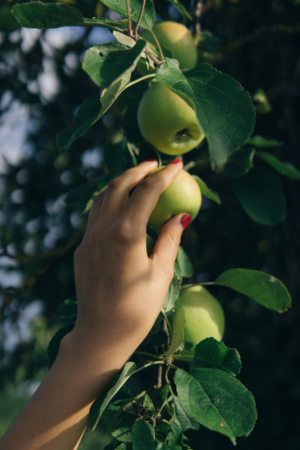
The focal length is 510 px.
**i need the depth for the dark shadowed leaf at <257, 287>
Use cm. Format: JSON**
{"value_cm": 43.4}

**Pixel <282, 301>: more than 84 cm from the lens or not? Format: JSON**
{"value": false}

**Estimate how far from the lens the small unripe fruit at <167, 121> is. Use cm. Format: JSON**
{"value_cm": 40.6}

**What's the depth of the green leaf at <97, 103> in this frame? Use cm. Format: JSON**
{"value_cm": 35.5}

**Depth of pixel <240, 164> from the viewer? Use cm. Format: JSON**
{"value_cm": 50.6}

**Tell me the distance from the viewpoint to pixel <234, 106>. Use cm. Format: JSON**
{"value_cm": 33.7}

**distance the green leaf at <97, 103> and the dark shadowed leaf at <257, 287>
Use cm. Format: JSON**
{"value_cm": 20.3}

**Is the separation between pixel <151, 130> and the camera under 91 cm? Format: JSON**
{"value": true}

